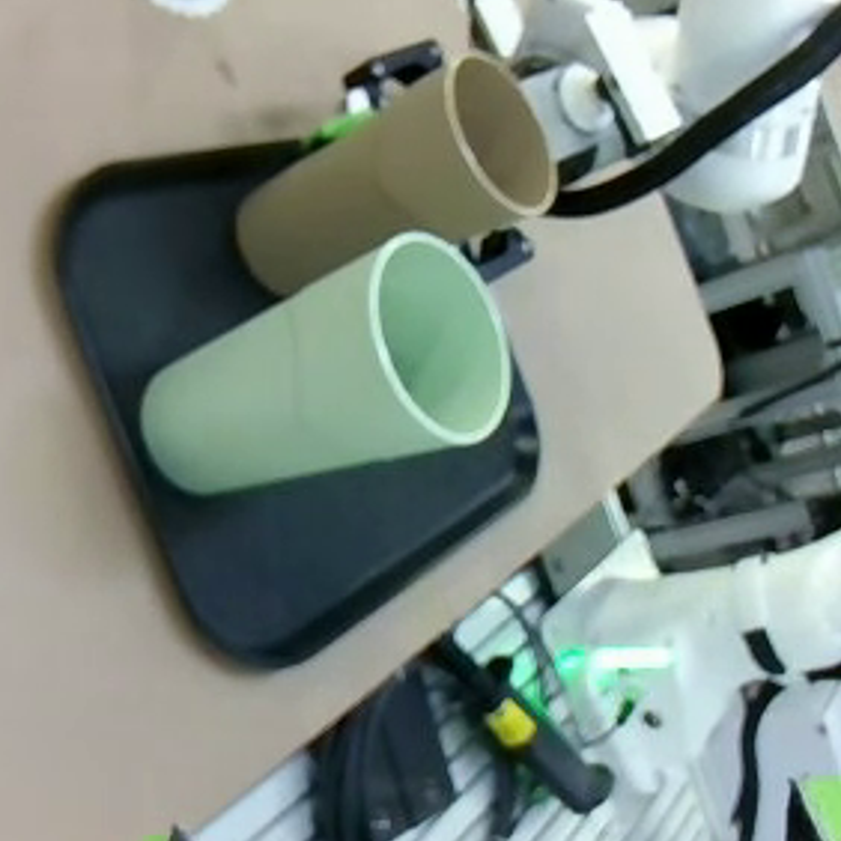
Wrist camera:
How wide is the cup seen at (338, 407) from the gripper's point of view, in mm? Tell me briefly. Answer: The cup seen at (338, 407) is approximately 72 mm in width.
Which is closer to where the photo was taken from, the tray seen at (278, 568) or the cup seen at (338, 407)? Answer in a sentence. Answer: Of the tray seen at (278, 568) and the cup seen at (338, 407), the lower depth value goes to the cup.
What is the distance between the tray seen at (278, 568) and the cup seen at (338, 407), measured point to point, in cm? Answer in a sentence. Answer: The distance from the tray seen at (278, 568) to the cup seen at (338, 407) is 16.3 cm.
